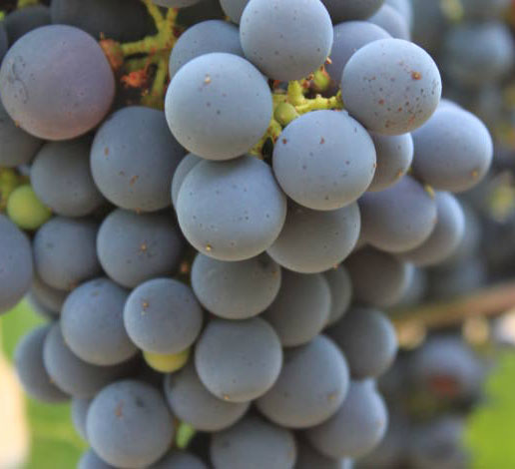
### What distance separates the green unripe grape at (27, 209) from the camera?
Approximately 6in.

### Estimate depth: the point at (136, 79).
Approximately 6in.

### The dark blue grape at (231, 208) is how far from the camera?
Approximately 5in.

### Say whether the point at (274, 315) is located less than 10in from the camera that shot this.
Yep.

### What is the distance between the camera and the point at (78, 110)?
Approximately 6in.

